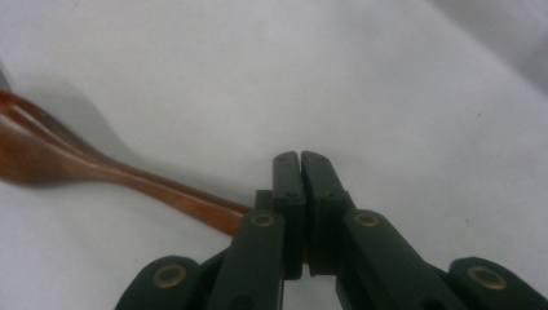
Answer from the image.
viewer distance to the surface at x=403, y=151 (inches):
4.5
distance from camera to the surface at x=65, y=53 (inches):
5.1
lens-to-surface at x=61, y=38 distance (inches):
5.1
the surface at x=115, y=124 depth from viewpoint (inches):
4.9
